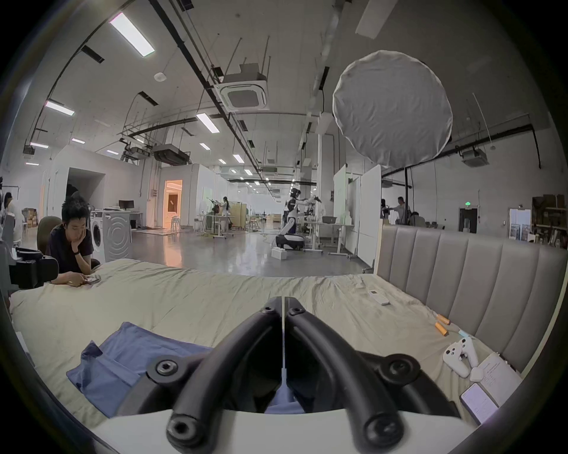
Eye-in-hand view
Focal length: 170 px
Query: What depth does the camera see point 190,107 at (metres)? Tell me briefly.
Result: The range from the camera to point 190,107 is 4.010 m.
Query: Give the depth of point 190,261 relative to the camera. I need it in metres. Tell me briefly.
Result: From the lens, point 190,261 is about 2.738 m away.
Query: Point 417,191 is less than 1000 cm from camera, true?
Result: Yep.
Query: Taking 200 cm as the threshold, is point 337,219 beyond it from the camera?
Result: Yep.
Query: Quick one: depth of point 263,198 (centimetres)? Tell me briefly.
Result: The z-distance from the camera to point 263,198 is 702.7 cm.
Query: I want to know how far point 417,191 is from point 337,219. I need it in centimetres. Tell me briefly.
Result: The straight-line distance between point 417,191 and point 337,219 is 552.8 cm.
